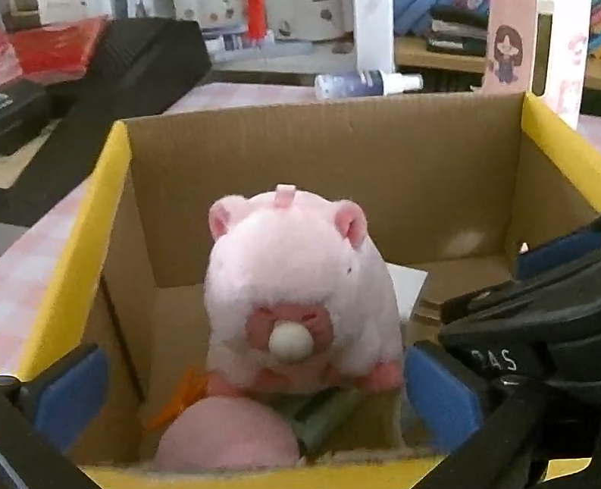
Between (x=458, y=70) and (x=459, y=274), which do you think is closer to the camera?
(x=459, y=274)

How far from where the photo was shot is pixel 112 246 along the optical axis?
244 millimetres

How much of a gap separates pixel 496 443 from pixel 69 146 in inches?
19.88

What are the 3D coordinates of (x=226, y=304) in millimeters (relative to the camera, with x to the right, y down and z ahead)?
(-23, 19, 178)

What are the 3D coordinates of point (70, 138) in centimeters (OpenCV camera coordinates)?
(-22.0, -10.1, 50.5)

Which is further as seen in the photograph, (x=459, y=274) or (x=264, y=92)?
(x=264, y=92)

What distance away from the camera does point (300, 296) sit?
173 mm

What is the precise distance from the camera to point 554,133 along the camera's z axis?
275 mm

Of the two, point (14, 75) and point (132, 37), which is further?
point (132, 37)

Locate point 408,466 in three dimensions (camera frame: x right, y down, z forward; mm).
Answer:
(26, 54, 128)

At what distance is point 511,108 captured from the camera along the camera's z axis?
30.4 cm

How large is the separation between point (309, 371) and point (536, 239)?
0.619 feet

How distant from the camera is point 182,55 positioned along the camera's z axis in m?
0.647

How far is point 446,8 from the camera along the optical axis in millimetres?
606

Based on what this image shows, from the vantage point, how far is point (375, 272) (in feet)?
0.655

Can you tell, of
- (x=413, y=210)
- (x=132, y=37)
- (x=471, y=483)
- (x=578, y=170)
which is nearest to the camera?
(x=471, y=483)

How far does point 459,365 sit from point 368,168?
0.663ft

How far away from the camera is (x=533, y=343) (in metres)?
0.111

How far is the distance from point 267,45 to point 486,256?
483 millimetres

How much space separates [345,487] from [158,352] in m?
0.200

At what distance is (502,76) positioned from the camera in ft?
1.308

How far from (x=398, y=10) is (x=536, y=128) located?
408 millimetres

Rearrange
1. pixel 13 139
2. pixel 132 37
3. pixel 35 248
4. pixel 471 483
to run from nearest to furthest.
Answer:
1. pixel 471 483
2. pixel 35 248
3. pixel 13 139
4. pixel 132 37
